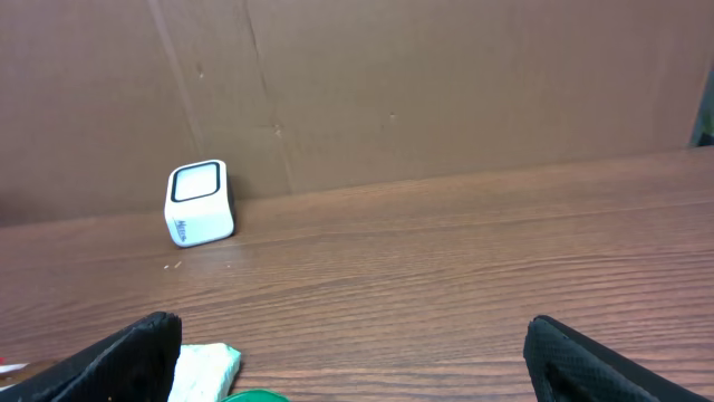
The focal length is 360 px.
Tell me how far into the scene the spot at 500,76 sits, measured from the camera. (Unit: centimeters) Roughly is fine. 54 cm
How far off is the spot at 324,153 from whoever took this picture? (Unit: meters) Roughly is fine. 0.62 m
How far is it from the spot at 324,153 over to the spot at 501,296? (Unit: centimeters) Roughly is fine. 38 cm
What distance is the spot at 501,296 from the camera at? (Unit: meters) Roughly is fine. 0.35 m
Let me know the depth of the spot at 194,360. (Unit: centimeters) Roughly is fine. 30 cm
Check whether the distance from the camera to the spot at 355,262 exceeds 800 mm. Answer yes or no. No
